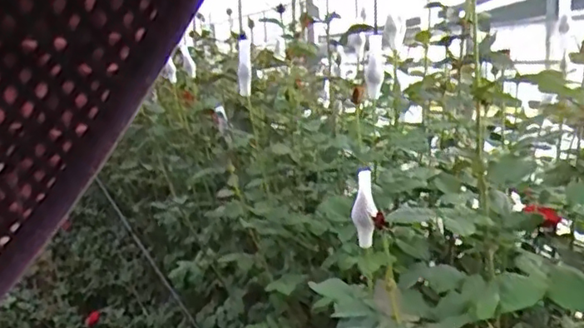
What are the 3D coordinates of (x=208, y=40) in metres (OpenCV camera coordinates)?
(-0.310, -0.458, 2.234)

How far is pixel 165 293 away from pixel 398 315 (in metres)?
2.41

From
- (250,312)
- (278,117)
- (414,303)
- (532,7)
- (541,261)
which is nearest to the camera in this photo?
(541,261)

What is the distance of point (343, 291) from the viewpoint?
2.745ft

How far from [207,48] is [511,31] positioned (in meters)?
1.07

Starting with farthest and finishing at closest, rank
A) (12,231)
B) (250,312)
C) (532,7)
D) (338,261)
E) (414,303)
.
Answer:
(532,7), (250,312), (338,261), (414,303), (12,231)

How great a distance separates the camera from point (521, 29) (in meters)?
1.97

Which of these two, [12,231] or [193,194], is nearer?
[12,231]

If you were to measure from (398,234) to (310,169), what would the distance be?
0.44m

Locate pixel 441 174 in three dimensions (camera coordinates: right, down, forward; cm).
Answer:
(24.8, 1.7, 100.0)

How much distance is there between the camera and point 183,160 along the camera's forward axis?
1.77 metres

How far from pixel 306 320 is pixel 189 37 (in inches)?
51.28

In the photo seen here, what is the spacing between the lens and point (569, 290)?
631 mm

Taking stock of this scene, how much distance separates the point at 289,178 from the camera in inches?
54.26

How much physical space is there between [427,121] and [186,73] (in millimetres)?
886

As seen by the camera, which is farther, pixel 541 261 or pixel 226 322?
pixel 226 322

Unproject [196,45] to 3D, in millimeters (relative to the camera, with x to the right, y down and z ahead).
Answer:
(-339, -422, 2144)

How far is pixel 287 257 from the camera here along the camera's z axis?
121.6 cm

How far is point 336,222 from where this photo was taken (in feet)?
3.17

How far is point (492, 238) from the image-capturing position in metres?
0.73

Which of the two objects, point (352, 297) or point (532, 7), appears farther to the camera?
point (532, 7)

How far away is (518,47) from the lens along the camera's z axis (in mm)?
1983

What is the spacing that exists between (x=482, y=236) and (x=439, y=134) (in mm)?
399
